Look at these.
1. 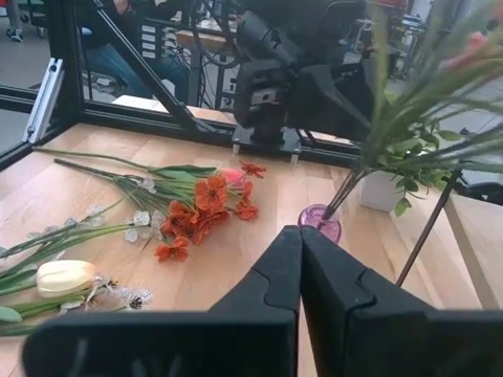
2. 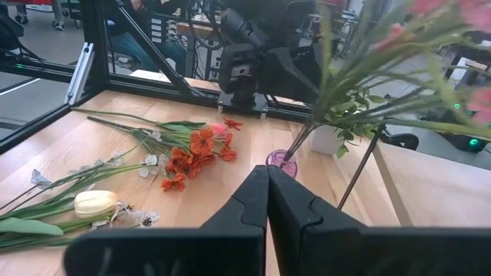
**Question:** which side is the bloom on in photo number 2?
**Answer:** left

